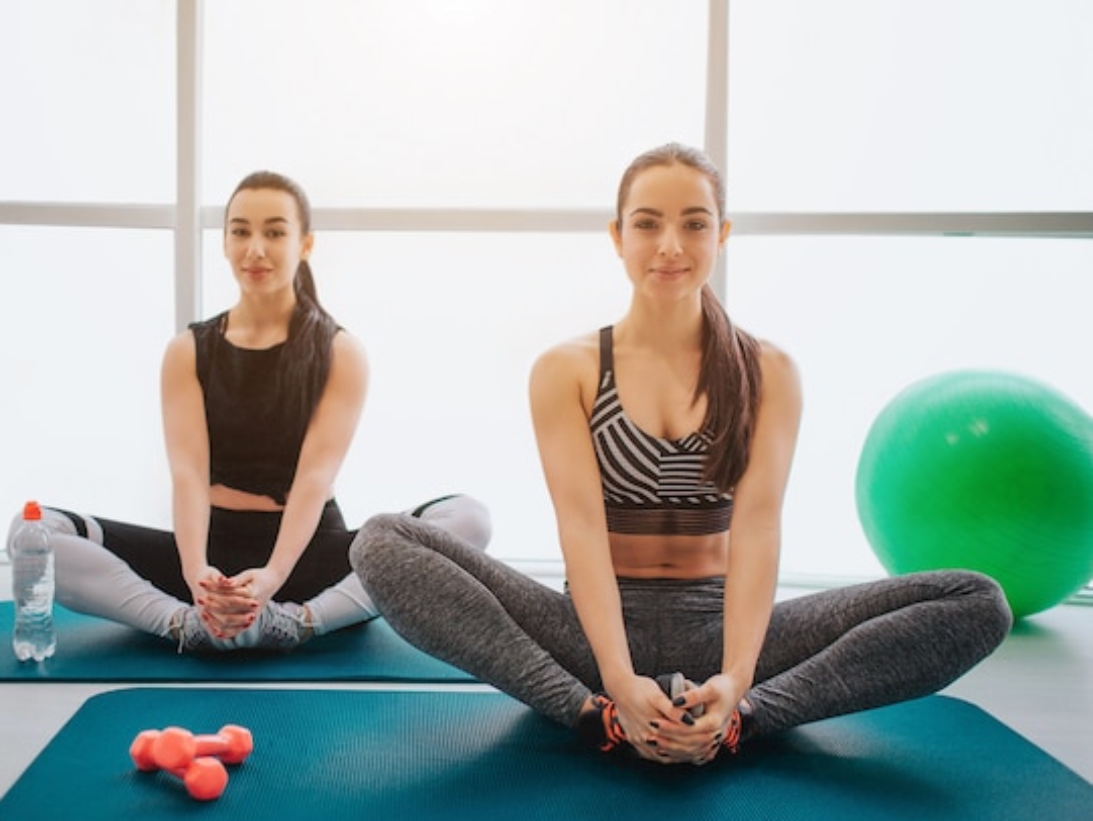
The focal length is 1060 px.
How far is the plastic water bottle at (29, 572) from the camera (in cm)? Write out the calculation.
Endpoints: (30, 500), (37, 664)
True size ≈ 31.3 cm
Size in the image = √((37 - 30)² + (664 - 500)²) = 164 px
Depth = focal length · true size / size in the image = 1060 · 31.3 / 164 = 202.3 cm
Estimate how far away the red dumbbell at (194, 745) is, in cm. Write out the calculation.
Endpoints: (149, 750), (253, 745)
True size ≈ 13.9 cm
Size in the image = √((253 - 149)² + (750 - 745)²) = 104 px
Depth = focal length · true size / size in the image = 1060 · 13.9 / 104 = 141.7 cm
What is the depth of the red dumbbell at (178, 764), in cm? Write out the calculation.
Endpoints: (134, 738), (226, 786)
True size ≈ 13.2 cm
Size in the image = √((226 - 134)² + (786 - 738)²) = 104 px
Depth = focal length · true size / size in the image = 1060 · 13.2 / 104 = 134.5 cm
